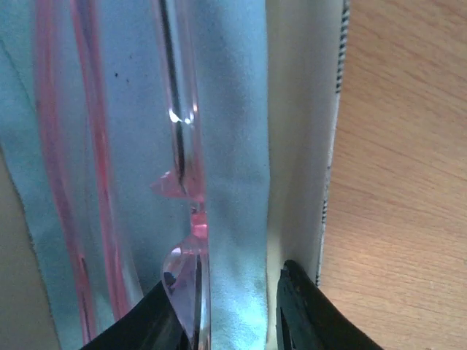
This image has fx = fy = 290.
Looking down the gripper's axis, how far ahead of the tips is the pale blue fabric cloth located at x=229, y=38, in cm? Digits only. 1.9
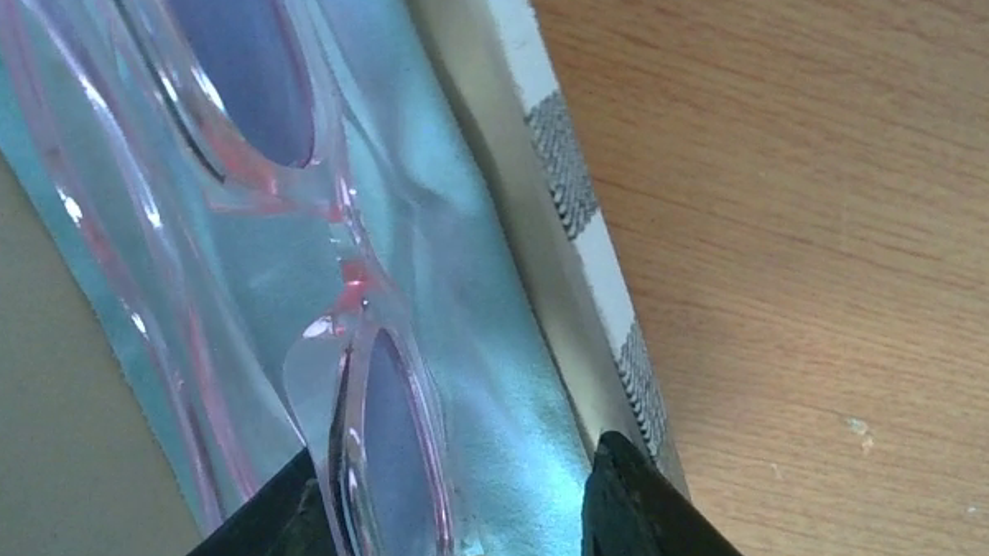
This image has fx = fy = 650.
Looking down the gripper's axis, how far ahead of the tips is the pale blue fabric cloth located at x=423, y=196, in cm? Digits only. 2.6
